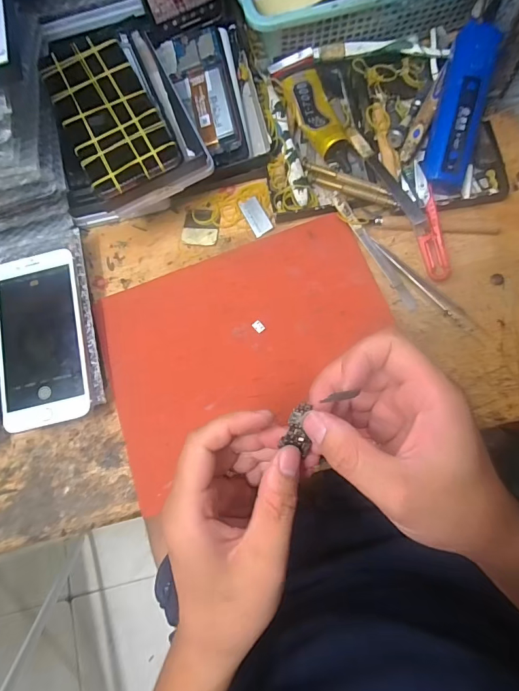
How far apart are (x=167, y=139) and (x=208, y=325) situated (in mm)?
159

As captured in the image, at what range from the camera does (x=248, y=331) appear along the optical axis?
35.7 centimetres

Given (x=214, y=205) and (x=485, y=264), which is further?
(x=214, y=205)

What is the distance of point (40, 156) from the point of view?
0.344m

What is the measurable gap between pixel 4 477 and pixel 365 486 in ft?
1.046

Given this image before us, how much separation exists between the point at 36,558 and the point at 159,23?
1.151 m

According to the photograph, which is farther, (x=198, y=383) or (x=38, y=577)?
(x=38, y=577)

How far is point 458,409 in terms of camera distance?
20.3 centimetres

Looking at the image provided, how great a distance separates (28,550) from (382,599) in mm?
978

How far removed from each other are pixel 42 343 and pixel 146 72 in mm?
257

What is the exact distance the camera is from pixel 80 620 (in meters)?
0.943

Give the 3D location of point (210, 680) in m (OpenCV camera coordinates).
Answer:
(-0.028, 0.191, 0.227)

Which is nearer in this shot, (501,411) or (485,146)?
(501,411)

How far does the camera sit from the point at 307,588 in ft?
1.333

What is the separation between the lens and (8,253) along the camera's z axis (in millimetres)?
378

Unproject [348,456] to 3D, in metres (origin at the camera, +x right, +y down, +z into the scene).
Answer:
(0.046, 0.058, 0.209)

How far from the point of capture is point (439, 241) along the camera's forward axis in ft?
1.137

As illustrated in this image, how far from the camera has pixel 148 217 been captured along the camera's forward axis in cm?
40.5

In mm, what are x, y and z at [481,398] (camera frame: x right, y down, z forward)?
(181, 43, 326)

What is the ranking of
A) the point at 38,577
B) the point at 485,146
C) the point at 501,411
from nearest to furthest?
1. the point at 501,411
2. the point at 485,146
3. the point at 38,577

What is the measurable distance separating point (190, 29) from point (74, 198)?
8.32 inches

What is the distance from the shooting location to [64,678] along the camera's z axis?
942 millimetres

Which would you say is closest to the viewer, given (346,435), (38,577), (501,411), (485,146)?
(346,435)
